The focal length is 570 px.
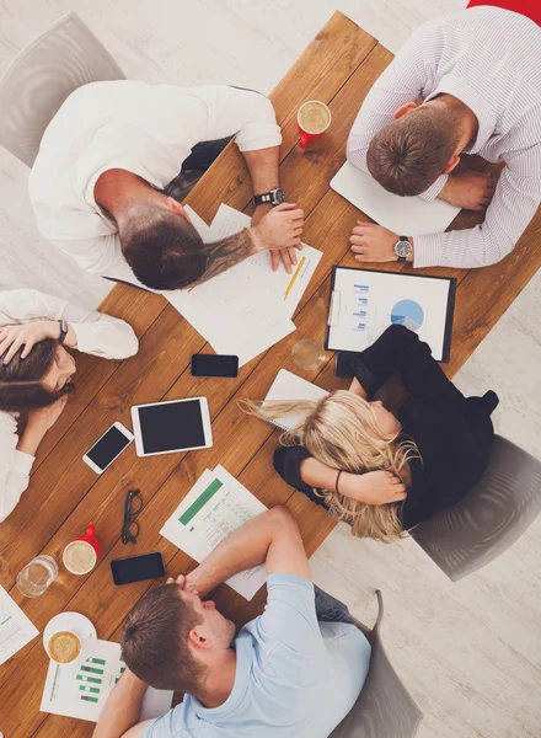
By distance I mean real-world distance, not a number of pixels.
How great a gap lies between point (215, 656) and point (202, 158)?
177cm

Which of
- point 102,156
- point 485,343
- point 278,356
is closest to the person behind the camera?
point 102,156

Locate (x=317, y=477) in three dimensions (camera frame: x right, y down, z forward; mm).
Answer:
(156, 359, 1878)

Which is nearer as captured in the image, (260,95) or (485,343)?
(260,95)

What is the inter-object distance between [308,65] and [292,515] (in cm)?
155

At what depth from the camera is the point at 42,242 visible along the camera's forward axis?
2.84 meters

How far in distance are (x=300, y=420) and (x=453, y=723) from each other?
5.92 ft

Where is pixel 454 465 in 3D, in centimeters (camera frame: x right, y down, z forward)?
(59, 31, 184)

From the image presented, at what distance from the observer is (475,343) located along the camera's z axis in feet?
6.44

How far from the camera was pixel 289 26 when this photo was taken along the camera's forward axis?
2.82 meters

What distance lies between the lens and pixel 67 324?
1.93 metres

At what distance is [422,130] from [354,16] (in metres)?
1.59

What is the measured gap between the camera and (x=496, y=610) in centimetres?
267

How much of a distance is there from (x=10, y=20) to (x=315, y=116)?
199 cm

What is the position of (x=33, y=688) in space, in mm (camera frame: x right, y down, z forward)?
(-815, 1099, 1962)

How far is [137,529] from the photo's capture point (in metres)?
1.97

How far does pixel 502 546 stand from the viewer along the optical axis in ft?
5.69

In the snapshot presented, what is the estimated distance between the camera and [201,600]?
1.90 metres

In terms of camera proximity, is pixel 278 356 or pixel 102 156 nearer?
pixel 102 156

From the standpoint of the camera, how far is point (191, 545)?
6.50 feet

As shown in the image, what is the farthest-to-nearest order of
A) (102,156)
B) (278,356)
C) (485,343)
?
(485,343) → (278,356) → (102,156)

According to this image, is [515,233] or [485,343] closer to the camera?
[515,233]

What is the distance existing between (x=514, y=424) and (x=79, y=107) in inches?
89.0
